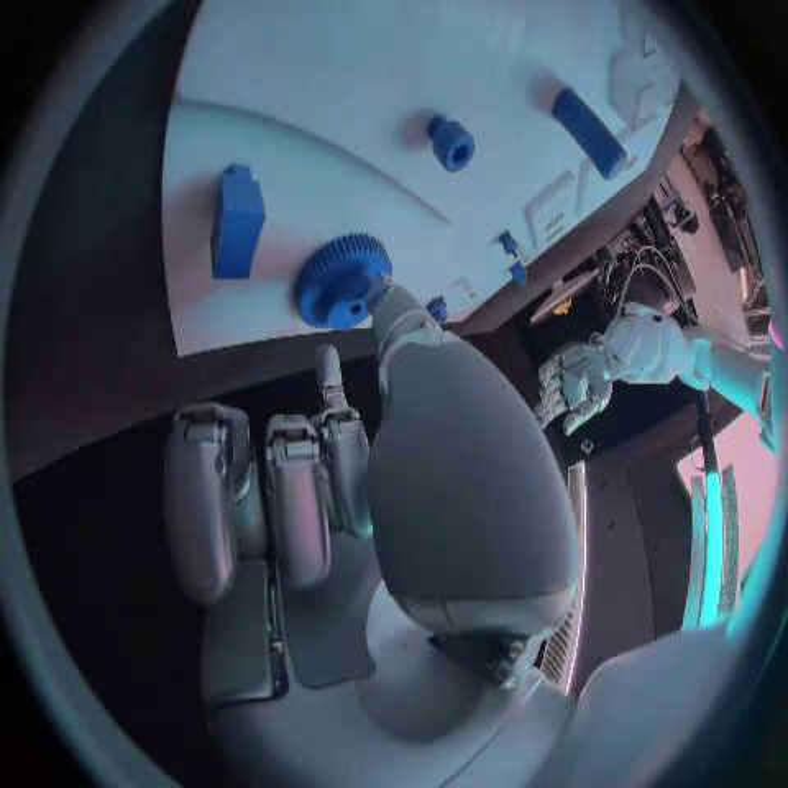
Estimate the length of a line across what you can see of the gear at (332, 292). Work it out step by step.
Real span: about 5.2 cm
Edge pixels: (313, 325), (368, 235)
Span in pixels = sqrt((368 - 313)^2 + (325 - 235)^2) = 105 px
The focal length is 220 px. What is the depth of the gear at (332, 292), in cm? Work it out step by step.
Distance from the camera = focal length * real span / span in pixels = 220 * 5.2 / 105 = 10.9 cm
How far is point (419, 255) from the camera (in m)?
0.15
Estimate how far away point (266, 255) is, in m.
0.08
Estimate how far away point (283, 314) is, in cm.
12.8
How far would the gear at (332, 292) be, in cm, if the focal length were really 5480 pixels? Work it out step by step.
Distance from the camera = focal length * real span / span in pixels = 5480 * 5.2 / 105 = 271.4 cm
